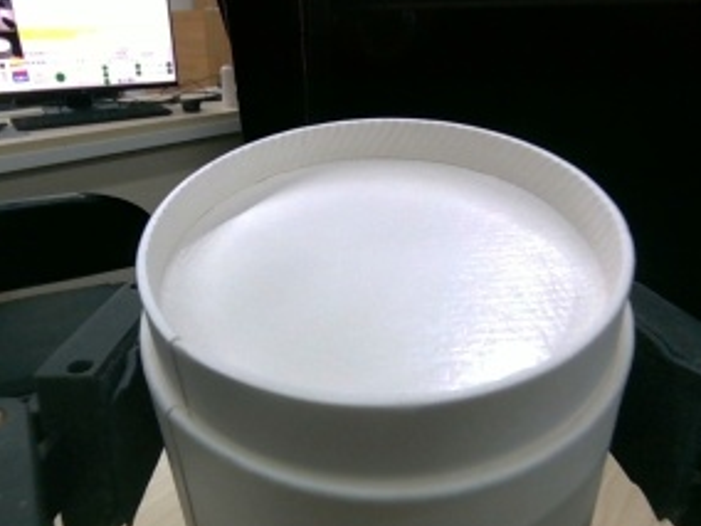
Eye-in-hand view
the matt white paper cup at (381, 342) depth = 0.073m
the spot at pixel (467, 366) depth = 0.070m
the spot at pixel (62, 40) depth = 1.514m
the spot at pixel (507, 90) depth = 1.147m
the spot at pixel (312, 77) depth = 1.376m
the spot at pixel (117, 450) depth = 0.073m
